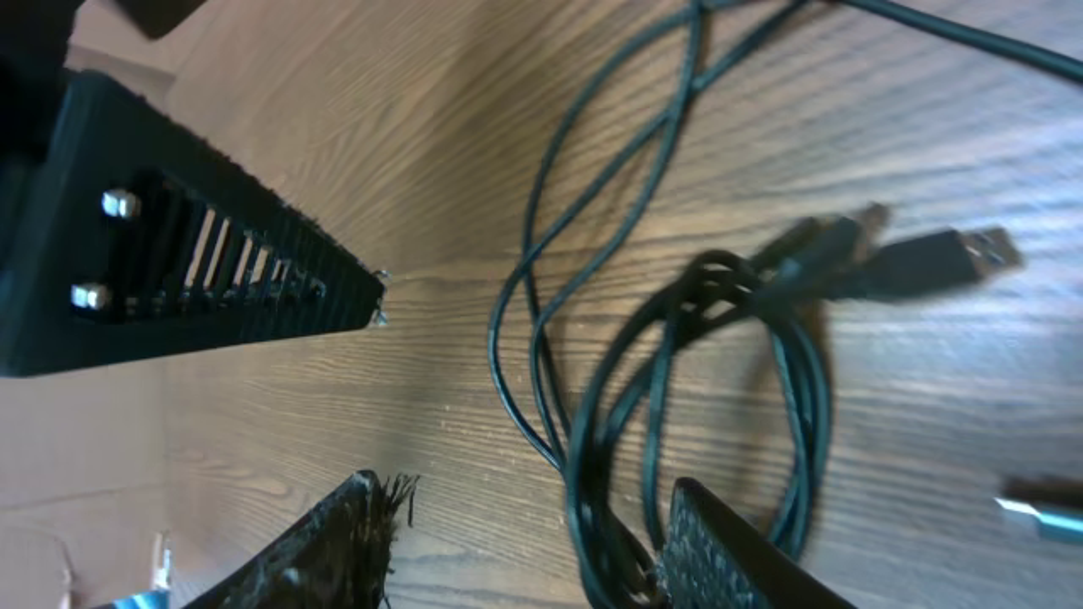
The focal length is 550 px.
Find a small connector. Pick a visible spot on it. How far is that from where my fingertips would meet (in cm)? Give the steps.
Where the fingertips would meet: pixel (535, 503), depth ≈ 9.5 cm
Small connector: pixel (934, 263), depth ≈ 15.5 cm
Forward = object depth - fingertip depth = 15.5 - 9.5 = 6.0 cm
Right of the fingertips ≈ 11.4 cm
Down from the fingertips ≈ -4.6 cm
Distance = √(forward² + right² + down²) = √(6.0² + 11.4² + (-4.6)²) = 13.7 cm
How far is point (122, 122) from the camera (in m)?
0.115
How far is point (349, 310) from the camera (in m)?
0.153
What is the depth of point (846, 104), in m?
0.173
